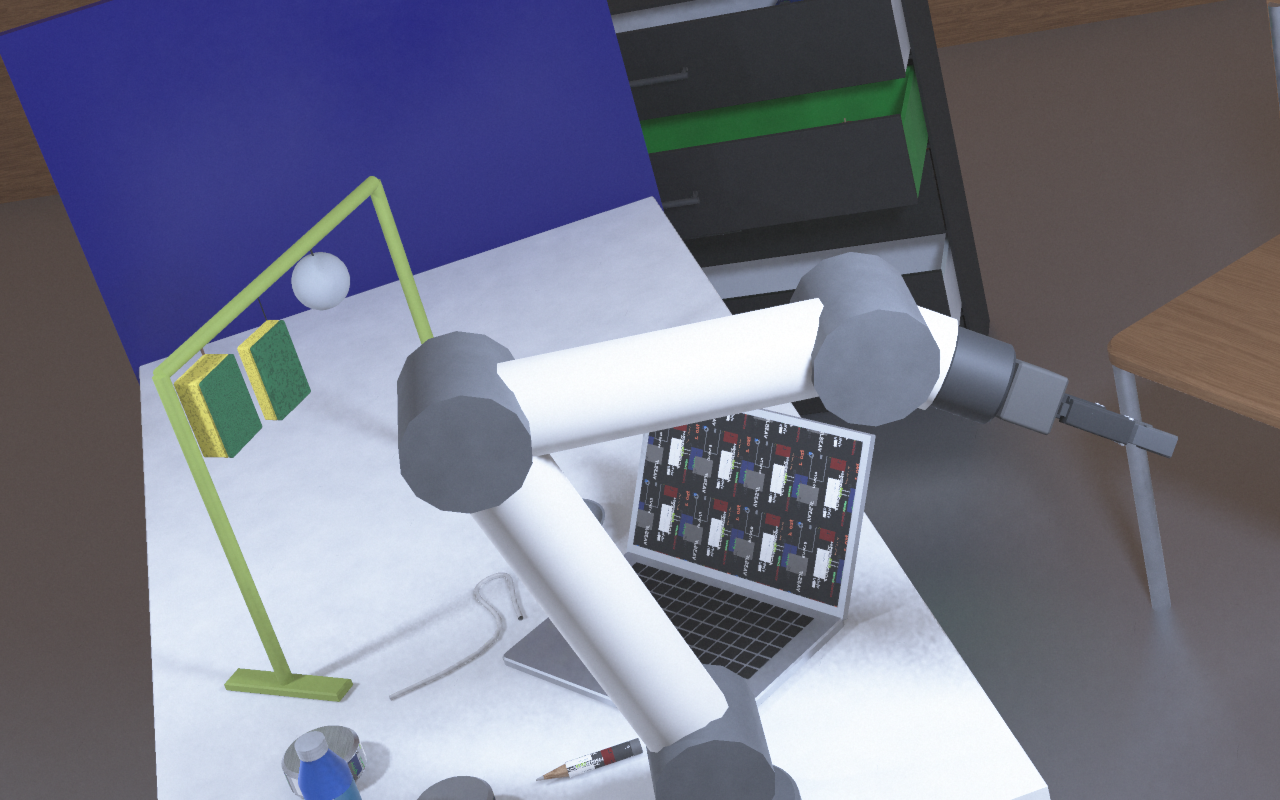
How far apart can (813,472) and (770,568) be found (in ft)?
0.394

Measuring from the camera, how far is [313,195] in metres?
3.220

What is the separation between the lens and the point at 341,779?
81.54 inches

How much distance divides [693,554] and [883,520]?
1.266 meters

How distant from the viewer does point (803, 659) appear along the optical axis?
2.202 meters

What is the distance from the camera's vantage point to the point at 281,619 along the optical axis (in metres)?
2.538

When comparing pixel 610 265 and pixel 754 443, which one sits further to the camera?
pixel 610 265

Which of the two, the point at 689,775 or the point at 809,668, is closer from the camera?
the point at 689,775

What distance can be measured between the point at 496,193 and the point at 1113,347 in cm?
96.5

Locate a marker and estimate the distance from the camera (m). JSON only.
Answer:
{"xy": [595, 760], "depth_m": 2.135}

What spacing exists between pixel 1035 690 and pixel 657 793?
134.3 centimetres

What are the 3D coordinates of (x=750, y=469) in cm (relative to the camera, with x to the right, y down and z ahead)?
(12.1, 7.6, 233.0)

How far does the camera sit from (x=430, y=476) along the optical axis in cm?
172.6

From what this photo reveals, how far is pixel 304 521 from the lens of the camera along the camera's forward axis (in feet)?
8.953

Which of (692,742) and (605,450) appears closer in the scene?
(692,742)

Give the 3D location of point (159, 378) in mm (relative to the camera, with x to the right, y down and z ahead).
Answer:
(-497, -22, 2203)

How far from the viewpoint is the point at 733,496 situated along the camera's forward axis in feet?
7.695

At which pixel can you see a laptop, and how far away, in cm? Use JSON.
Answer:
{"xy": [737, 545], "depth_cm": 234.0}

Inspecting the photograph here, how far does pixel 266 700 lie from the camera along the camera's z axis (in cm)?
239.8
